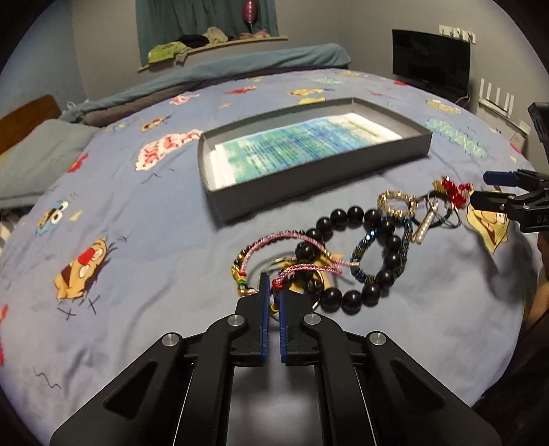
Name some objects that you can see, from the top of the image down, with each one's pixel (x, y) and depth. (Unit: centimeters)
gray box: [230, 202], 18.0 cm
black bead bracelet: [338, 219], 16.6 cm
black bead bracelet: [330, 299], 12.8 cm

